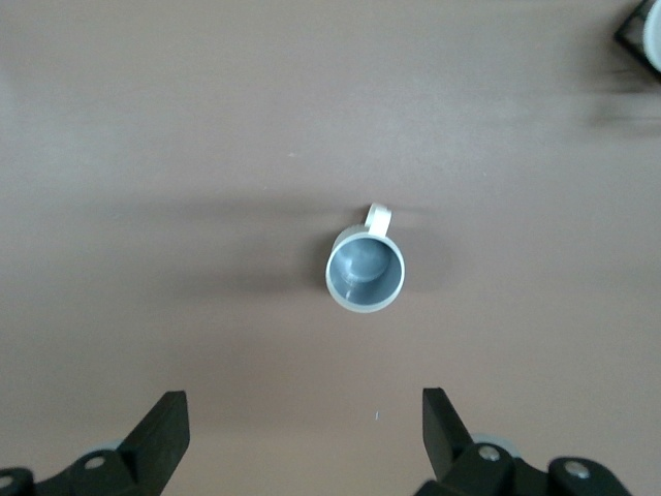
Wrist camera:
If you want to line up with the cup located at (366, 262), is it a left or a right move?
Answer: right
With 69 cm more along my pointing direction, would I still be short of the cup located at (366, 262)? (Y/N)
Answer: N
